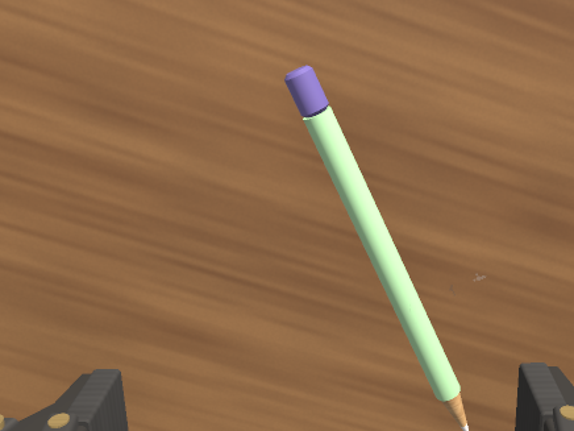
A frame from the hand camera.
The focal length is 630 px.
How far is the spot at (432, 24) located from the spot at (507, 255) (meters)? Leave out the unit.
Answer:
0.066
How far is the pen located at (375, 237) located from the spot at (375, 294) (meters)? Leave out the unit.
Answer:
0.021
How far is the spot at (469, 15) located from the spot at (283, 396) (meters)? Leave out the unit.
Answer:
0.118
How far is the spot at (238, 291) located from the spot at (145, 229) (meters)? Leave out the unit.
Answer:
0.030
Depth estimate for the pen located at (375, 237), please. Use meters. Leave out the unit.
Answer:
0.163
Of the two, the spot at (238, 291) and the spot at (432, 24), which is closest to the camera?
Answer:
spot at (432, 24)
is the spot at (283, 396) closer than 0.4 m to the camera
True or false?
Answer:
True.
